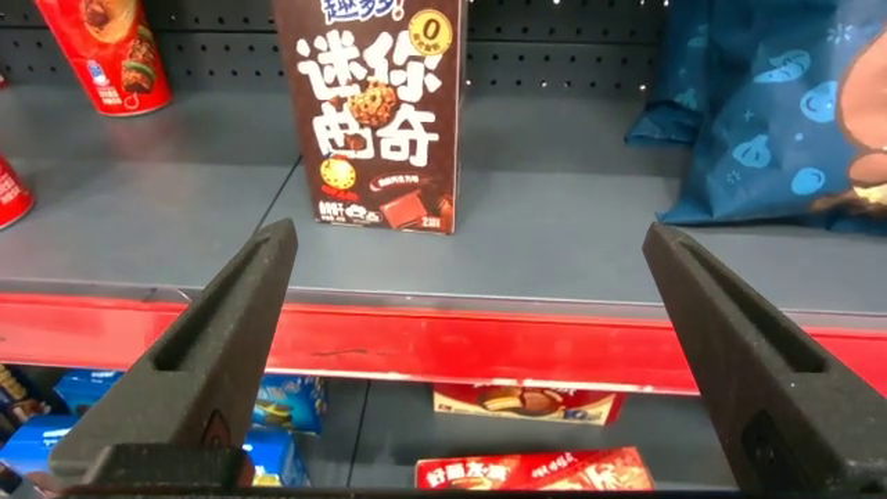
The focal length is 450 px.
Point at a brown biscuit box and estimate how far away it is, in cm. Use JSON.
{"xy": [374, 53], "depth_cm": 23.7}
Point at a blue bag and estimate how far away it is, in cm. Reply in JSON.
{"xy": [667, 125], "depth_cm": 39.1}
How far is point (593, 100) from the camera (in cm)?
47.4
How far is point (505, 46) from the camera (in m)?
0.469
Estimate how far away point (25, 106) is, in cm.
44.4
